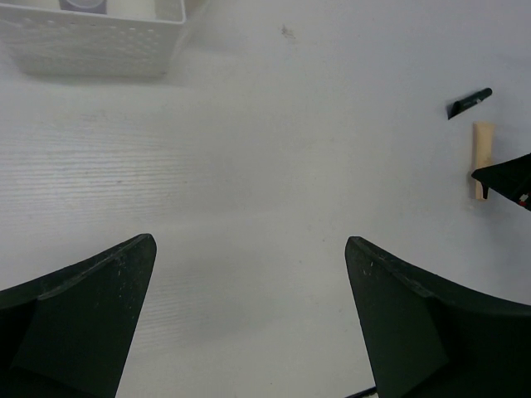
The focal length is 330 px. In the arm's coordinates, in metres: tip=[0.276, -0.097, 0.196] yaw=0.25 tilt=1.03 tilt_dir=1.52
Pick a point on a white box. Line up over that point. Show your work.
White box: at (90, 50)
Spot straight below the gripper: (174, 234)
Error right in the picture ≈ -0.077 m
Error up in the picture ≈ 0.139 m
Picture right, in the arm's axes = (cos(yaw), sin(yaw)) = (cos(0.25), sin(0.25)) = (0.969, 0.247)
Picture up, in the arm's axes = (-sin(yaw), cos(yaw)) = (-0.247, 0.969)
Move = error right · picture right + error up · picture up = -0.077 · (0.969, 0.247) + 0.139 · (-0.247, 0.969) = (-0.109, 0.116) m
Goal = tip + move = (0.276, -0.097) + (-0.109, 0.116) = (0.167, 0.019) m
Distance to move = √((-0.109)² + 0.116²) = 0.159 m
Lined up already (within 0.02 m)? 0.159 ≥ 0.02, so no
